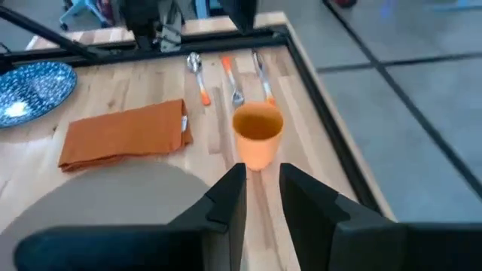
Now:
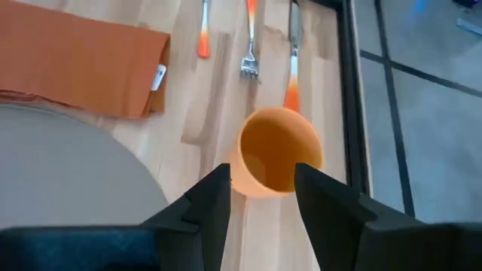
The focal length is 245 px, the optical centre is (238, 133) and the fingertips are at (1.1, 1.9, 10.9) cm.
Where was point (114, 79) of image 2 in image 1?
[160, 133]
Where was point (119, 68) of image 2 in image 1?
[161, 126]
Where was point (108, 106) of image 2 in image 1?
[161, 148]
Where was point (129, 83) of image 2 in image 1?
[168, 132]
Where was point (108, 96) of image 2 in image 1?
[160, 143]
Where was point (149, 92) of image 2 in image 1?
[181, 133]
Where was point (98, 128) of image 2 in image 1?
[159, 162]
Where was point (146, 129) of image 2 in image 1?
[186, 154]
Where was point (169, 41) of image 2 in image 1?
[183, 103]
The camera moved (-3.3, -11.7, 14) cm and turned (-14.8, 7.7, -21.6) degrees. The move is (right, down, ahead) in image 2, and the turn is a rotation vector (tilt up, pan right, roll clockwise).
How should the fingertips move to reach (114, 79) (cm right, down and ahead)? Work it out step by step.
In image 1: (160, 133)
Lens distortion: small
Without the rotation = (160, 133) rotated by (14.8, -7.7, 21.6) degrees = (136, 29)
Disparity in y = 29 − 79 = -50 px
Pixels from centre = 29 − 133 = -104 px
Depth = (focal length × move down − pixels from centre × move ahead) / disparity = (245 × (-11.7) − (-104) × 14) / (-50) = (-2866.5 − (-1456)) / (-50) = -1410.5 / (-50) = 28.2 cm
Right of the camera ≈ -14.5 cm
Down from the camera ≈ -6.3 cm
From the fingertips = (right, down, depth) − fingertips = (-14.5, -6.3, 28.2) − (1.1, 1.9, 10.9) = (-15.6, -8.2, 17.3) cm
If I closed now, would that point be between the fingertips? no
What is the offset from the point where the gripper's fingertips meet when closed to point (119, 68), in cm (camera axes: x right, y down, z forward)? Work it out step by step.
In image 1: (161, 126)
Lens distortion: small
Without the rotation = (161, 126) rotated by (14.8, -7.7, 21.6) degrees = (140, 22)
Disparity in y = 22 − 68 = -46 px
Pixels from centre = 22 − 133 = -111 px
Depth = (focal length × move down − pixels from centre × move ahead) / disparity = (245 × (-11.7) − (-111) × 14) / (-46) = (-2866.5 − (-1554)) / (-46) = -1312.5 / (-46) = 28.5 cm
Right of the camera ≈ -14.0 cm
Down from the camera ≈ -7.5 cm
From the fingertips = (right, down, depth) − fingertips = (-14.0, -7.5, 28.5) − (1.1, 1.9, 10.9) = (-15.1, -9.4, 17.6) cm
If I closed now, would that point be between the fingertips? no
